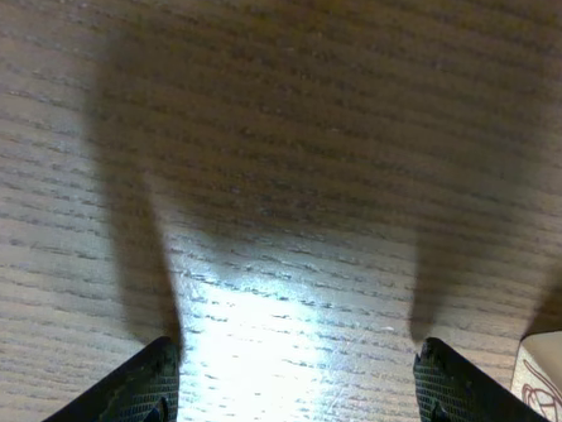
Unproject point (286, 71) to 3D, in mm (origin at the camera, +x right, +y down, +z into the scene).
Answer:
(1, -25, 75)

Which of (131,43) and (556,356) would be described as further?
(556,356)

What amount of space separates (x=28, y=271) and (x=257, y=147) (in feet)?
0.18

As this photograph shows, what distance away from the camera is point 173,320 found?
0.10 m

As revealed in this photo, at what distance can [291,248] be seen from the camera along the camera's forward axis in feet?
0.29

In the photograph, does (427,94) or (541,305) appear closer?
(427,94)

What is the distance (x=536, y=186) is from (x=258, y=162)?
0.06 metres

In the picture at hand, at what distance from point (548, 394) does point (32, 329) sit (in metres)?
0.12

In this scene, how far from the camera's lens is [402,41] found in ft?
0.24

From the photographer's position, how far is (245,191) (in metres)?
0.08

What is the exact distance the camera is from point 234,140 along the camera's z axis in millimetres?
80

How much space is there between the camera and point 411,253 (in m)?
0.09

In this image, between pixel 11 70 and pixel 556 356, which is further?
pixel 556 356

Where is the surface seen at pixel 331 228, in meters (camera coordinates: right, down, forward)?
(0.011, 0.004, 0.088)

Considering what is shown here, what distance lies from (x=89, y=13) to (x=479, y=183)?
8.1cm

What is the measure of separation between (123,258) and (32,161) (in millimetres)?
26

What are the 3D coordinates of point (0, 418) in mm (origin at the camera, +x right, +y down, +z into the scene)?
(-71, 52, 104)

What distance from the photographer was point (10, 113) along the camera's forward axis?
7.6cm

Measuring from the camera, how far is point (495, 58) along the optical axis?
0.08 metres

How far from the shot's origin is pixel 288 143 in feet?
0.26

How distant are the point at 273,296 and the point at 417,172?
0.137 feet
